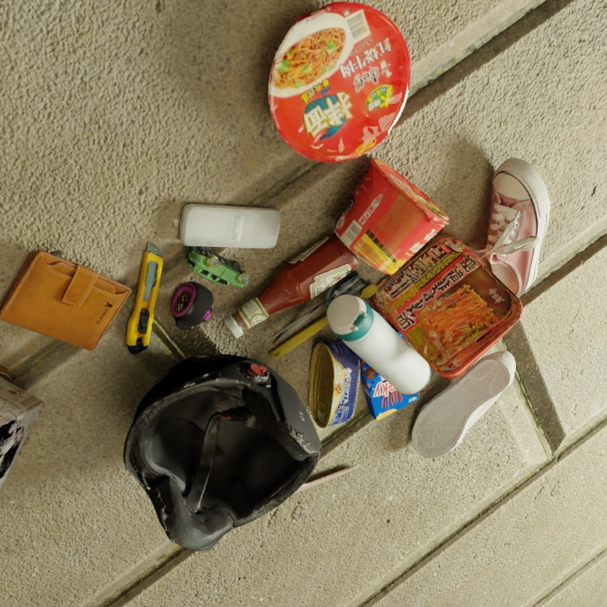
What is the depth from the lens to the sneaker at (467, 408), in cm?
134.3
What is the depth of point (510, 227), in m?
1.139
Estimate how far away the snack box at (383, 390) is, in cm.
126.3
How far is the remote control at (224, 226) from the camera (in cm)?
101.9
